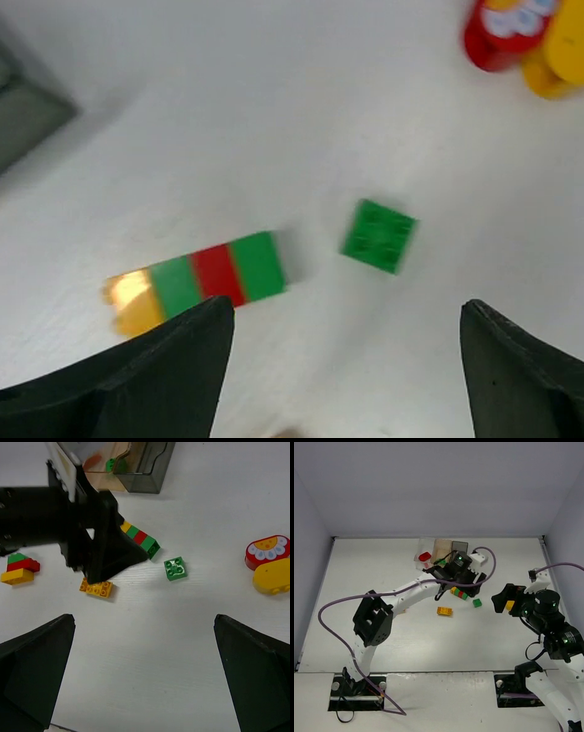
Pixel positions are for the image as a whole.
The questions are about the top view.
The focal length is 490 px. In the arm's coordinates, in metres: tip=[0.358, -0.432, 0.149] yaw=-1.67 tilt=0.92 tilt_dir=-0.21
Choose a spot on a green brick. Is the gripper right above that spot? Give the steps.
Green brick: at (379, 234)
Where the gripper would land: (317, 291)
Gap right in the image ≈ 0.030 m
Gap up in the image ≈ 0.029 m
Image right, in the arm's axes = (cos(yaw), sin(yaw)) = (cos(-1.67), sin(-1.67)) = (-0.099, -0.995)
Image up, in the arm's axes = (-sin(yaw), cos(yaw)) = (0.995, -0.099)
Move = gap right × image right + gap up × image up = 0.030 × (-0.099, -0.995) + 0.029 × (0.995, -0.099) = (0.026, -0.033) m
New position = tip + move = (0.358, -0.432) + (0.026, -0.033) = (0.384, -0.465) m
Length of the move = √(0.026² + (-0.033)²) = 0.042 m
Lined up (within 0.02 m)? 0.042 ≥ 0.02, so no
